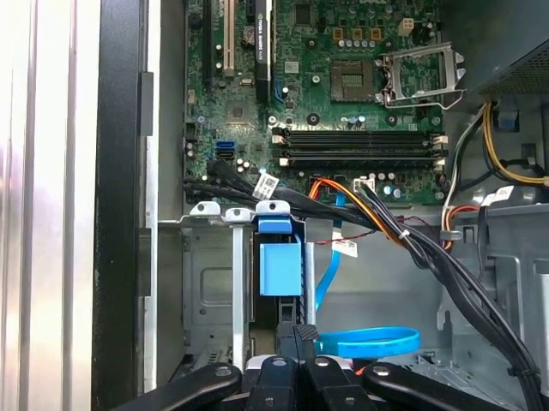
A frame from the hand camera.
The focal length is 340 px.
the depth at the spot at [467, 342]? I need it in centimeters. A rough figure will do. 29cm.
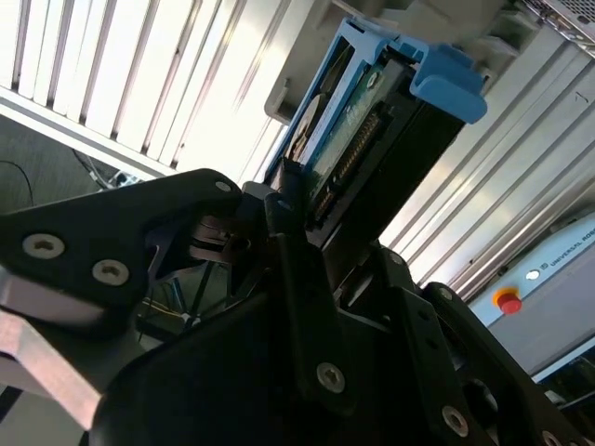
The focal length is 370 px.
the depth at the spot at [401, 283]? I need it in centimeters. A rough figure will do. 11cm.
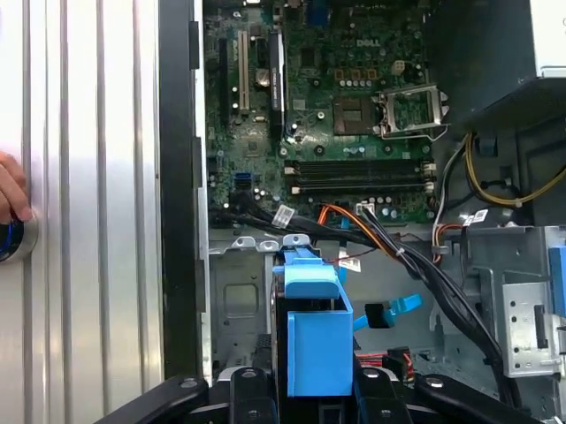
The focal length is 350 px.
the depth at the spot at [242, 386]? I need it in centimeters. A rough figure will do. 11cm.
